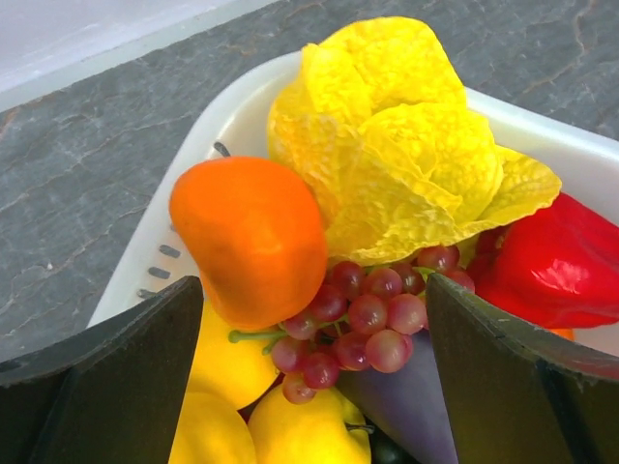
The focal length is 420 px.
the spot at pixel (90, 293)-the spot at pixel (592, 291) closer to camera: the spot at pixel (592, 291)
nearer to lens (the spot at pixel (377, 187) / the spot at pixel (248, 398)): the spot at pixel (377, 187)
camera range to the spot at pixel (486, 118): 22.7 cm
